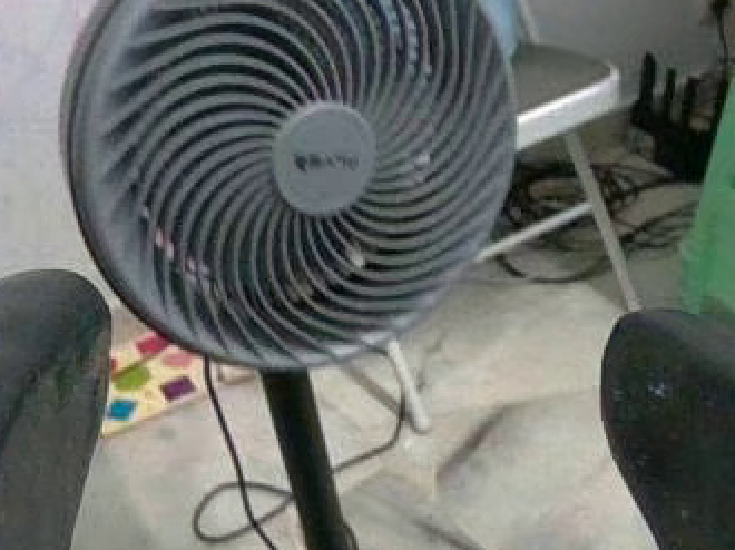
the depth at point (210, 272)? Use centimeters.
48.3
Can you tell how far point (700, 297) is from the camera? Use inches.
50.7
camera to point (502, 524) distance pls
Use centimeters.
108.1
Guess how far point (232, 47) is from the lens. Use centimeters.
44.7
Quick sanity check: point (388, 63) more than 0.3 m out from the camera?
yes
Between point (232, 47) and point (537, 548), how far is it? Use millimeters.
785
